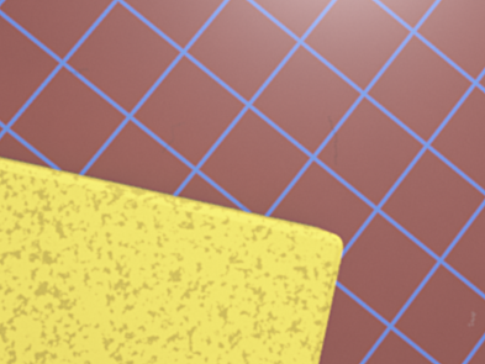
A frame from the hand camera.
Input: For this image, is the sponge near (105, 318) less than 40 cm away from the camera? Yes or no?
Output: yes
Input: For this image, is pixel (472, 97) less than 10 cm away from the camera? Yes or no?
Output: no
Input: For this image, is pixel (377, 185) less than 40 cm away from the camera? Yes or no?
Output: yes
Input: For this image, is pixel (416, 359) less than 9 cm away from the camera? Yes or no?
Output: no
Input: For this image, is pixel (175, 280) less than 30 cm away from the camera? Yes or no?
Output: yes
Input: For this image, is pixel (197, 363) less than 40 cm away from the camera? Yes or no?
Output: yes
